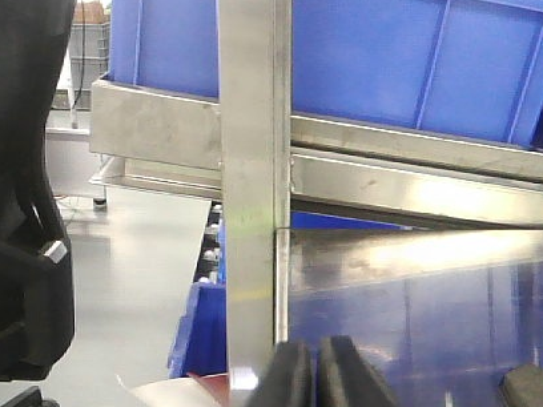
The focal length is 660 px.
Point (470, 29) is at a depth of 646mm.
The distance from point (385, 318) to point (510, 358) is 94mm.
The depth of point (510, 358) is 425mm.
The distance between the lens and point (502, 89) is 667mm.
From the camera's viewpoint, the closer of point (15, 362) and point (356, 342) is point (356, 342).
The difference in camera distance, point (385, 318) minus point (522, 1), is -130mm.
